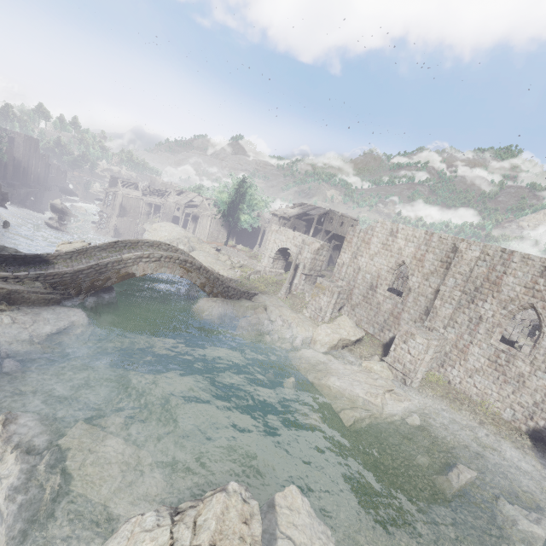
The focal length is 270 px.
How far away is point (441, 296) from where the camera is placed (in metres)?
19.8

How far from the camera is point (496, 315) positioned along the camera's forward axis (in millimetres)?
17516

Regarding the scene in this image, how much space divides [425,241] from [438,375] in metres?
10.0

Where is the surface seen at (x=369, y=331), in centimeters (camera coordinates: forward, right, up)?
(2417, 857, -517)

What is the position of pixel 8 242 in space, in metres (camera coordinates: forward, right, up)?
(25.73, -24.97, 2.85)

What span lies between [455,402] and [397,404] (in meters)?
4.75

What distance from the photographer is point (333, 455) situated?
1280 cm

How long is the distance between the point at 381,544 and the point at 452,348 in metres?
13.7

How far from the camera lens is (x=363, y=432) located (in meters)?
14.5

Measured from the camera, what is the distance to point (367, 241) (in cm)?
2525

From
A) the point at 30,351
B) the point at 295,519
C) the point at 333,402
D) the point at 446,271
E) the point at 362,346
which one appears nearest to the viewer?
the point at 295,519

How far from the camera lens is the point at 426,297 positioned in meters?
20.9

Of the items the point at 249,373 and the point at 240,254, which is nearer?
the point at 249,373

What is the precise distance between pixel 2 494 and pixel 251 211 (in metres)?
45.1

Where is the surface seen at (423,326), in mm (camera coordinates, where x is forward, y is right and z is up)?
(20797, 11471, -4062)

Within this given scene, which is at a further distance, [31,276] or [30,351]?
[31,276]

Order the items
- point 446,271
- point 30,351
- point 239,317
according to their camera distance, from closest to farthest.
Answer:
1. point 30,351
2. point 446,271
3. point 239,317

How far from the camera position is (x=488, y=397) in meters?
17.4

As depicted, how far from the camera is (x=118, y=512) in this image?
848 centimetres

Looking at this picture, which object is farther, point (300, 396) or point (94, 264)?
point (94, 264)

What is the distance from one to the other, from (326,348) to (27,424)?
1707 cm

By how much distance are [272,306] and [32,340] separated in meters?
17.5

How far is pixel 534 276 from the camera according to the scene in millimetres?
16359
